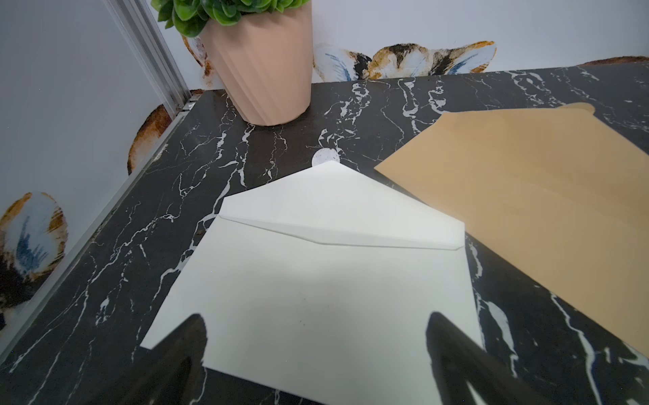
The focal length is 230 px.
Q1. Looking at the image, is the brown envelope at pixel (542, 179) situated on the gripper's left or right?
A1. Right

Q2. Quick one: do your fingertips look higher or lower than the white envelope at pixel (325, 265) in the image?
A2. Lower

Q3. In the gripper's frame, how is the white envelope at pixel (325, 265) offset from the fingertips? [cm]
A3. 0.6 cm right, 3.7 cm down, 7.4 cm forward

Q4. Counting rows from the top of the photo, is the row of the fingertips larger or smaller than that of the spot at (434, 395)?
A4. Smaller

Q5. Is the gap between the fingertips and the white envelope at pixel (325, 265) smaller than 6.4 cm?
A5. No

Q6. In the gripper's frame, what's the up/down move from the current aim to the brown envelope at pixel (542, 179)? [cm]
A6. 0.9 cm up

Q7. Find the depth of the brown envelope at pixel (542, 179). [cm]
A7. 20.5 cm

